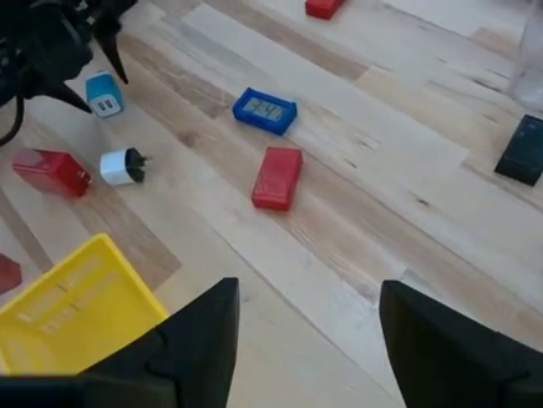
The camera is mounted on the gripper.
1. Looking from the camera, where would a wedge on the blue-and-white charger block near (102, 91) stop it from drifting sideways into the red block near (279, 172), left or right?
Right.
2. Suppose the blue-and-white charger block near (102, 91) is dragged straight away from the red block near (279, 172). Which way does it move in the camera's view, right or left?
Left.
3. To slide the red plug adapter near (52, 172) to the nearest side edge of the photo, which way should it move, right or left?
Left.
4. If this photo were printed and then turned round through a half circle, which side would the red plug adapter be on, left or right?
Right.
